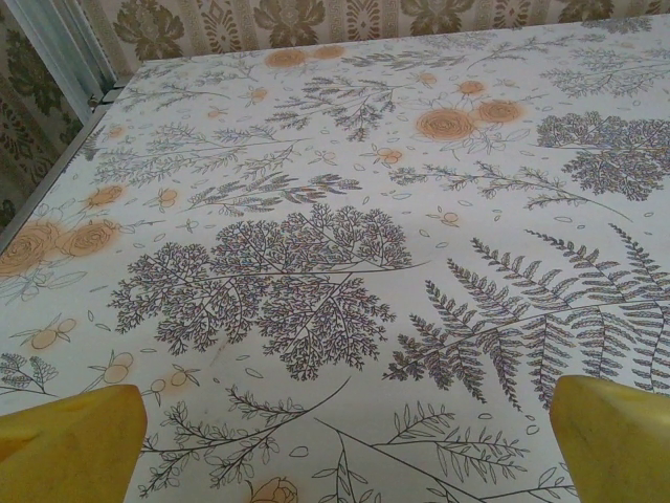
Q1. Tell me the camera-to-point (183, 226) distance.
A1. 242mm

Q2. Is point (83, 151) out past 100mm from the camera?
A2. yep

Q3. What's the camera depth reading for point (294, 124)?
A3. 305mm

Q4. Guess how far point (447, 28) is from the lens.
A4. 399mm

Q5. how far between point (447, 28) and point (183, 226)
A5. 327mm

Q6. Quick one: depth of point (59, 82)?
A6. 400mm

